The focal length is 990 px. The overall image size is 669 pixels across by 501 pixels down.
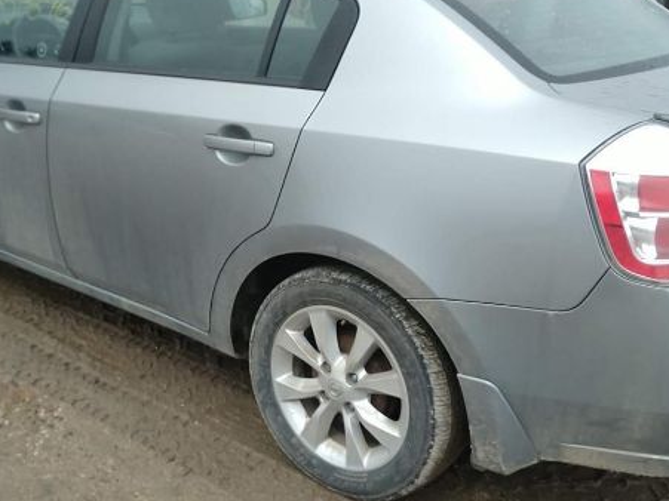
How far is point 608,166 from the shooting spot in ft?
7.78

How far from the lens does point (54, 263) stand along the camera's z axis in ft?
12.2

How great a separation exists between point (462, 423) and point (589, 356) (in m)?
0.48

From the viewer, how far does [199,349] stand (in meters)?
4.00

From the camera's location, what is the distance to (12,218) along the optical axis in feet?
12.4

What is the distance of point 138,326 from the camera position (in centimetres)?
416

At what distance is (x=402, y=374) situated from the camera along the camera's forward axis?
275 centimetres

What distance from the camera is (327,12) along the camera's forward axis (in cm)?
291

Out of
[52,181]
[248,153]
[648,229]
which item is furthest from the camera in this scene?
[52,181]

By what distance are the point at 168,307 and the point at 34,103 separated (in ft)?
2.94

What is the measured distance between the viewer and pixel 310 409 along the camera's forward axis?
10.1 ft

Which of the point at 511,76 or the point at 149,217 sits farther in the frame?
the point at 149,217

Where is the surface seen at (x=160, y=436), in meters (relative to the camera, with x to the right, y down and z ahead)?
(-0.58, 0.62, 3.36)

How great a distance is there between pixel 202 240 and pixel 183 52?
0.63 metres

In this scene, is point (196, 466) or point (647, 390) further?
point (196, 466)

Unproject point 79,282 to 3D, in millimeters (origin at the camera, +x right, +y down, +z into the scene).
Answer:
(-947, 117, 3677)

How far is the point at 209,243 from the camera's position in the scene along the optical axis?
3096 millimetres

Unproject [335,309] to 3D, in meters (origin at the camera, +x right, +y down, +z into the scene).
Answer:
(0.00, 0.17, 2.83)

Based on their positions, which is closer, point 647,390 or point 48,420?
point 647,390

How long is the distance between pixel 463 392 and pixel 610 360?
0.41m

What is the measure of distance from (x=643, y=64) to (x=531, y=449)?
1.24m

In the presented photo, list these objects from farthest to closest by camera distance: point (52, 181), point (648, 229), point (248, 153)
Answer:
point (52, 181) > point (248, 153) > point (648, 229)

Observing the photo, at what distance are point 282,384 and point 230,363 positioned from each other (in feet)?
2.83
